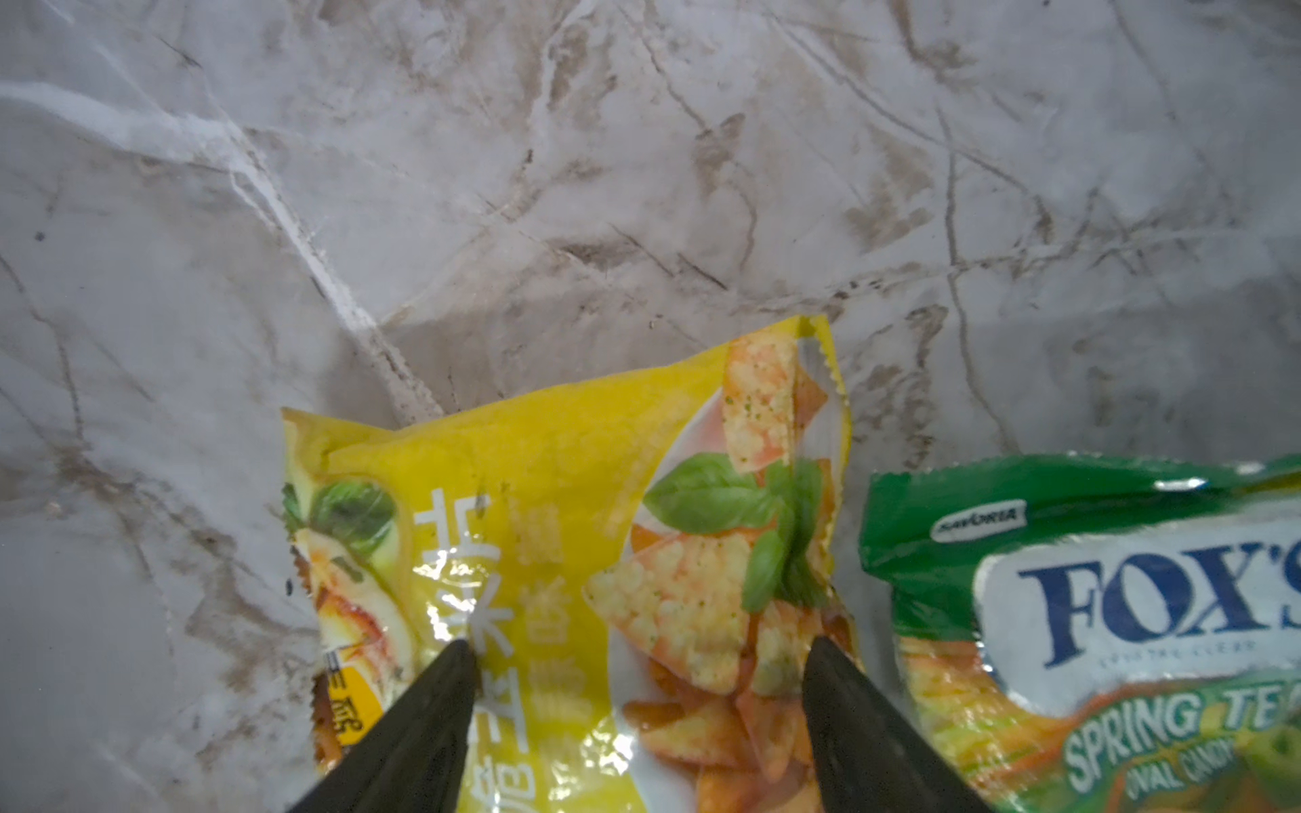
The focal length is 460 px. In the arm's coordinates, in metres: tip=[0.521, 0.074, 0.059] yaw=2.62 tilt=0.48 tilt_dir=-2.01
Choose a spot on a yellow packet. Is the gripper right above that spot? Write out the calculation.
Yellow packet: pixel (598, 526)
Where the gripper would land: (635, 663)
Error right in the picture ≈ -0.006 m
Error up in the picture ≈ 0.029 m
Picture right, in the arm's axes = (cos(yaw), sin(yaw)) = (cos(2.62), sin(2.62)) = (-0.867, 0.498)
Picture up, in the arm's axes = (-sin(yaw), cos(yaw)) = (-0.498, -0.867)
Move = error right × picture right + error up × picture up = -0.006 × (-0.867, 0.498) + 0.029 × (-0.498, -0.867) = (-0.009, -0.028) m
Goal = tip + move = (0.521, 0.074) + (-0.009, -0.028) = (0.512, 0.046) m
Length of the move = √((-0.009)² + (-0.028)²) = 0.029 m
Lined up (within 0.02 m)? 0.029 ≥ 0.02, so no
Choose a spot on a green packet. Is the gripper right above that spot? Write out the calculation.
Green packet: pixel (1095, 585)
Where the gripper would land: (635, 663)
Error right in the picture ≈ 0.102 m
Error up in the picture ≈ 0.013 m
Picture right, in the arm's axes = (cos(yaw), sin(yaw)) = (cos(2.62), sin(2.62)) = (-0.867, 0.498)
Picture up, in the arm's axes = (-sin(yaw), cos(yaw)) = (-0.498, -0.867)
Move = error right × picture right + error up × picture up = 0.102 × (-0.867, 0.498) + 0.013 × (-0.498, -0.867) = (-0.095, 0.040) m
Goal = tip + move = (0.521, 0.074) + (-0.095, 0.040) = (0.426, 0.114) m
Length of the move = √((-0.095)² + 0.040²) = 0.103 m
Lined up (within 0.02 m)? 0.103 ≥ 0.02, so no
